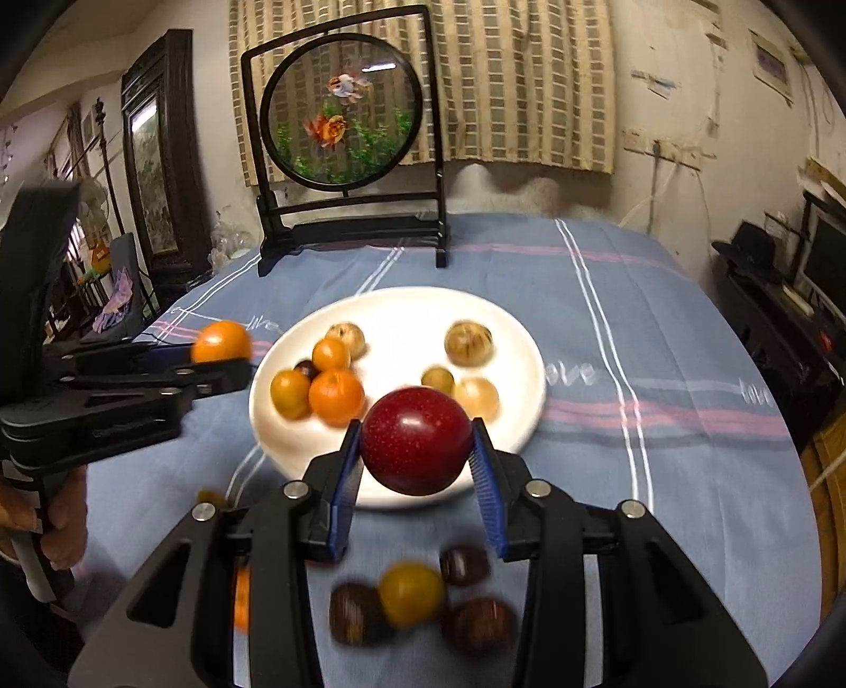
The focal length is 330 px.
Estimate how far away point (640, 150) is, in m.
0.78
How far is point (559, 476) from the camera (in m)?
0.20
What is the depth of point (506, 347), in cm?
29.7
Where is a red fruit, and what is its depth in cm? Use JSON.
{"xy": [417, 440], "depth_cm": 9.7}
